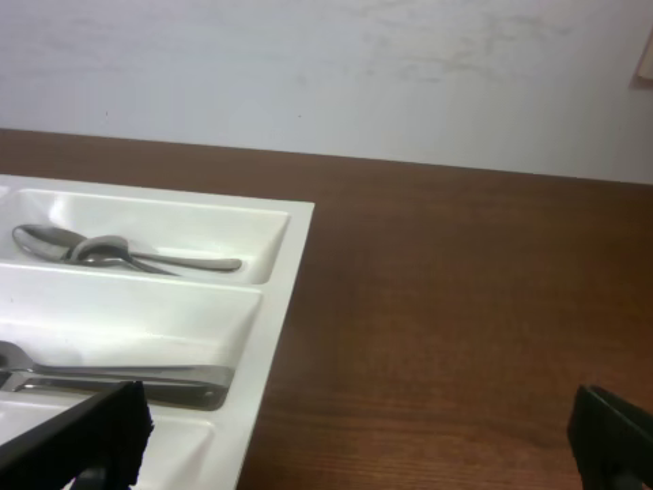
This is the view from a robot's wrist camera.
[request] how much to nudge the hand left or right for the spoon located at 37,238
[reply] 10.7 inches left.
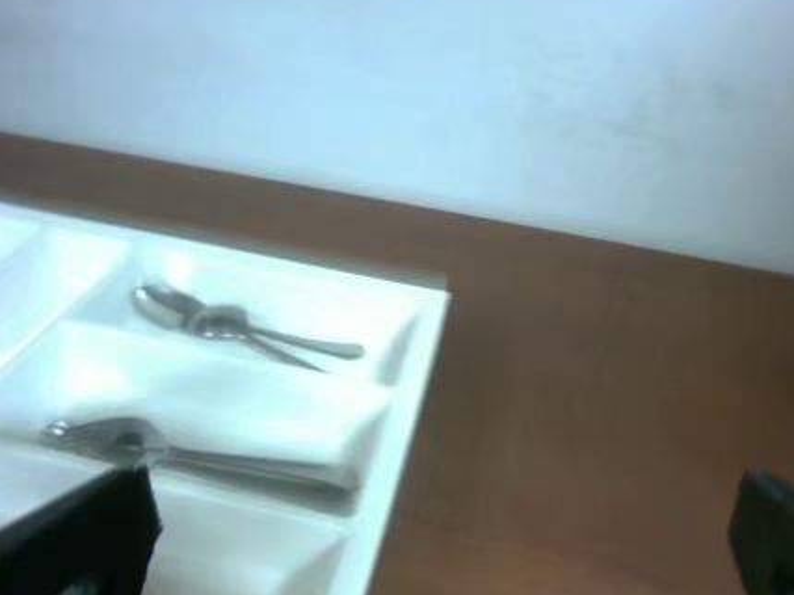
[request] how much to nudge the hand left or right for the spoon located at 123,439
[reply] 7.8 inches left.
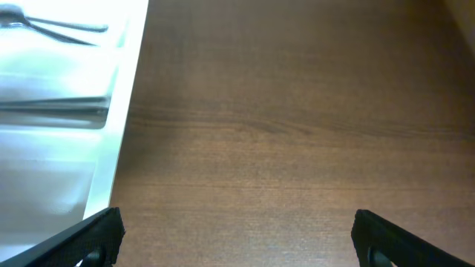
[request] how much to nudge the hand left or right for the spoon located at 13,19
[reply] 11.1 inches left.
